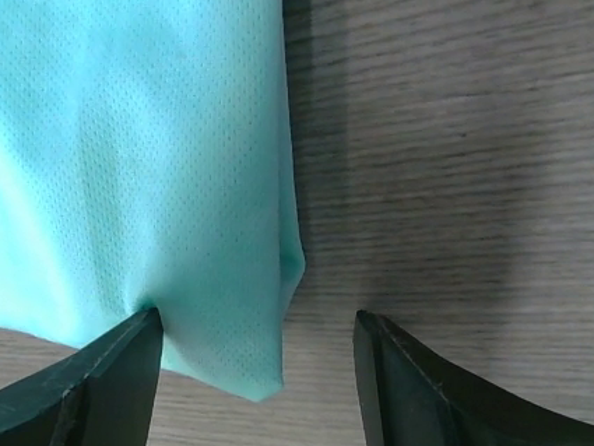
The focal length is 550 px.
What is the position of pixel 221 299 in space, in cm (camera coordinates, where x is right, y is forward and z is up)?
(-1.9, 13.5, -1.9)

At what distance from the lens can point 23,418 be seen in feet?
0.232

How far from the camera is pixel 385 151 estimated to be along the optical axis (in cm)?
13.9

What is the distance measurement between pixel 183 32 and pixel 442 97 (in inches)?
2.41

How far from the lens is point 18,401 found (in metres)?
0.080

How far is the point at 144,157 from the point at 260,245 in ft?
0.115

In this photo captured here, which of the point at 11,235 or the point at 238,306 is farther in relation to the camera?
the point at 11,235

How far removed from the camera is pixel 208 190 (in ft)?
0.426

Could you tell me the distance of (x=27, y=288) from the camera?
161 mm

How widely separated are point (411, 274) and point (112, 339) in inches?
3.01

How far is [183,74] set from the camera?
12.7 cm

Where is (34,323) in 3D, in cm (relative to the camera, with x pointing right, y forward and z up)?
(-8.3, 16.7, -3.2)

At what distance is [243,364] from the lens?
0.138 metres

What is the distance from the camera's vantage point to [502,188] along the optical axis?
0.431 ft

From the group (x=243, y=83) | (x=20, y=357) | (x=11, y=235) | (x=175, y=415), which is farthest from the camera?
(x=20, y=357)

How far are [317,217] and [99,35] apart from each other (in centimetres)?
7.1

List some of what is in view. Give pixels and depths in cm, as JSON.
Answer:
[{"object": "teal shirt", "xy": [58, 125], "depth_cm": 13.6}]

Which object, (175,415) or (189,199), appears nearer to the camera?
(189,199)
